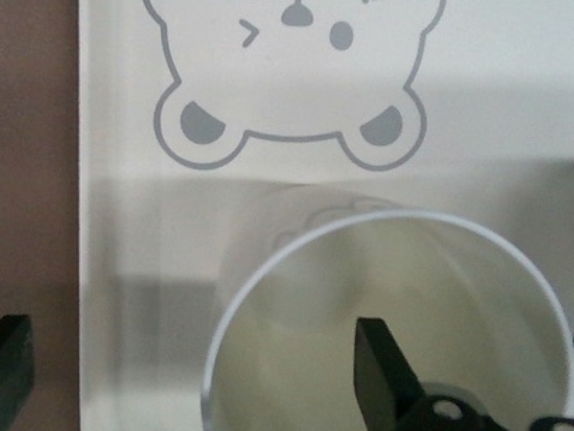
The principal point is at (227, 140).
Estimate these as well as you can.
[request] In the camera frame (x forward, y right, z up), what are the coordinates of the cup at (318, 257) if the origin is placed at the point where the gripper's fingertips meet? Use centimetres.
[reply] (2.7, 4.2, 2.1)
